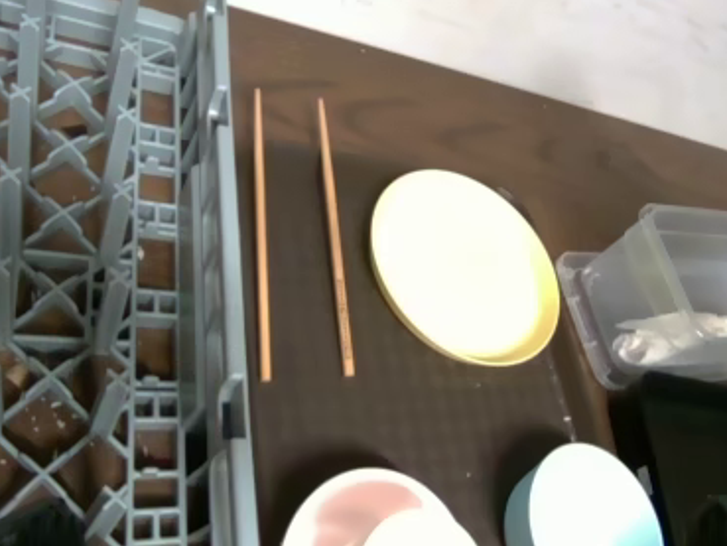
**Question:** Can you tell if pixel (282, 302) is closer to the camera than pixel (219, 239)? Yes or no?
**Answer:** no

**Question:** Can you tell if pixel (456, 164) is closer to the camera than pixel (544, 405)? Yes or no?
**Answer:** no

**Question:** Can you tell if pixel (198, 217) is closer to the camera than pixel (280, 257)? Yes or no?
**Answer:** yes

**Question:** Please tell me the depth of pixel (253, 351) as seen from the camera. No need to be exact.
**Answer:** About 0.43 m.

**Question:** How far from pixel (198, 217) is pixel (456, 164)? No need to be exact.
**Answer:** Looks like 0.31 m.

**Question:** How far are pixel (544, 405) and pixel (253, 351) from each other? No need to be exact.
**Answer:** It's about 0.25 m.

